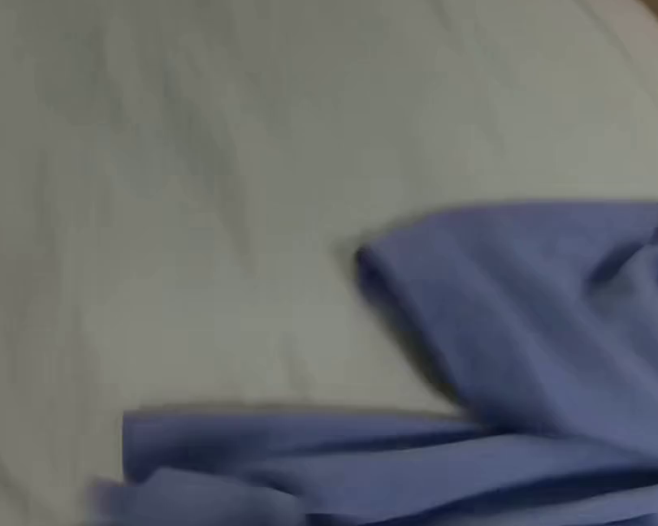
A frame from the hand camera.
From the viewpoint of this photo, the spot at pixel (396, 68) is 9 inches away.
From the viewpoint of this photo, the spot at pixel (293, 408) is 5 inches away.
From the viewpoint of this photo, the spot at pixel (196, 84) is 7 inches away.
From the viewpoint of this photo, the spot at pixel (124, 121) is 6 inches away.
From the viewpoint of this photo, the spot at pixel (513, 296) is 6 inches away.
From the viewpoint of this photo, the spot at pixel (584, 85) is 11 inches away.
